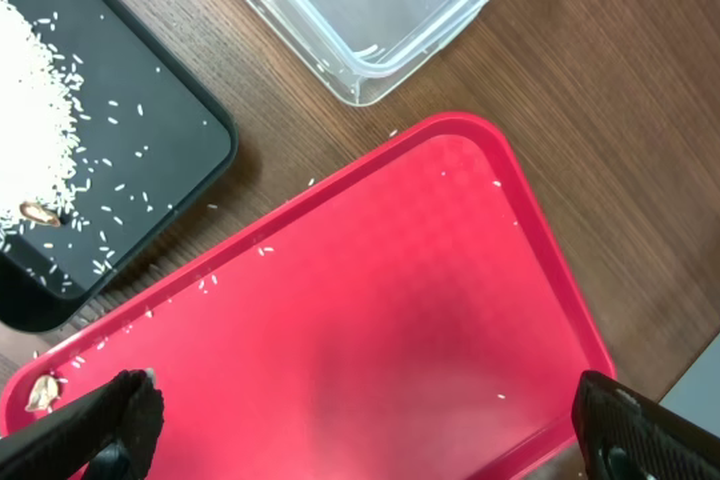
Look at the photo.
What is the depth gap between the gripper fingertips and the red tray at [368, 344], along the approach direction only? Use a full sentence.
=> The red tray at [368, 344] lies ahead of the gripper tips, along the gripper axis, by 7.8 in.
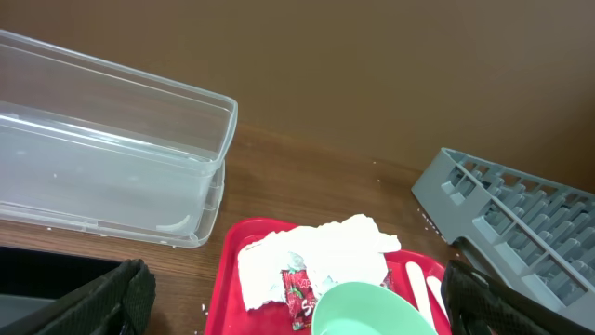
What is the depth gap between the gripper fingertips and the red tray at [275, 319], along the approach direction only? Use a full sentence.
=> The red tray at [275, 319] lies ahead of the gripper tips, along the gripper axis, by 4.5 in.
